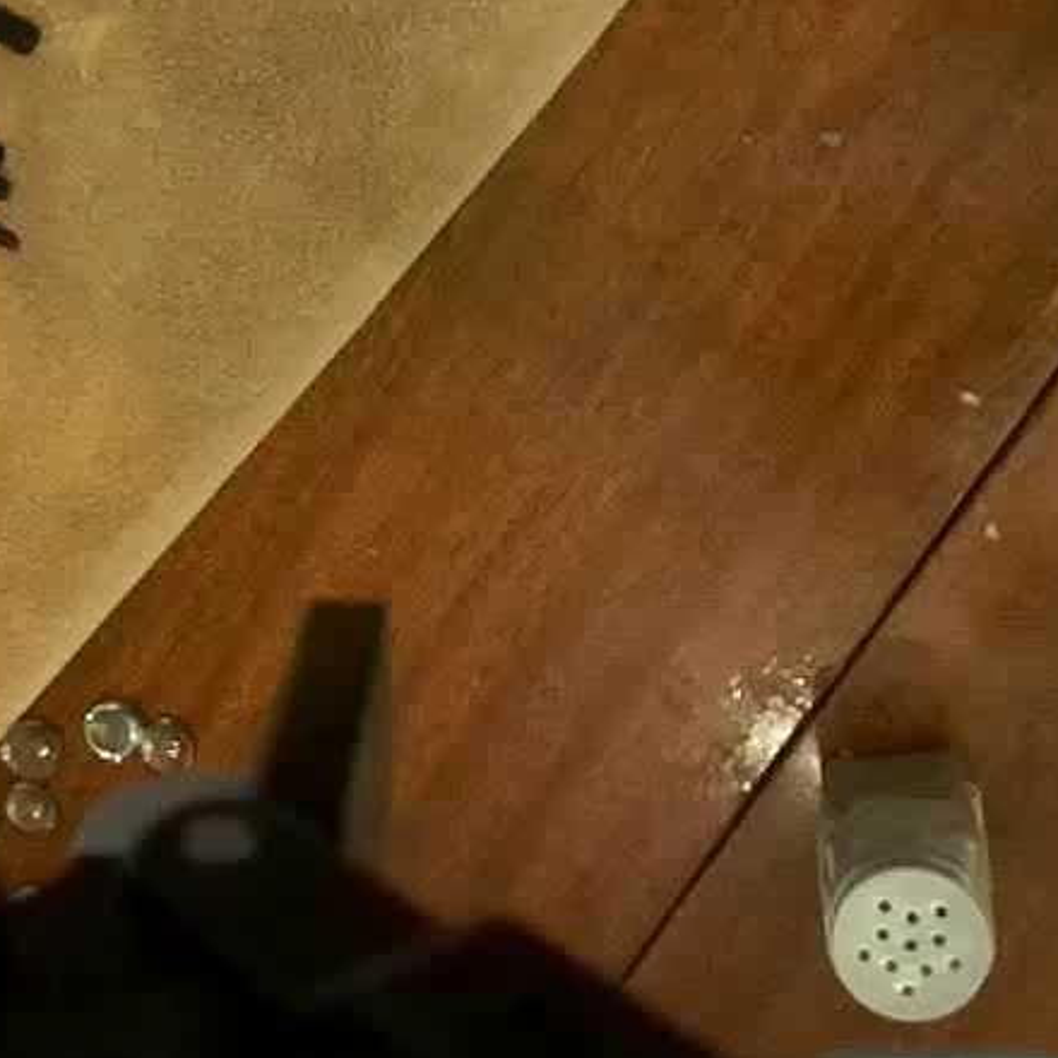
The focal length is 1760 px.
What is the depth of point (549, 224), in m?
0.54
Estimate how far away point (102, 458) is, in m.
0.57
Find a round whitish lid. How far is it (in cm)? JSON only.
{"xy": [907, 938], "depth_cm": 44.0}
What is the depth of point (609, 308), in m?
0.54
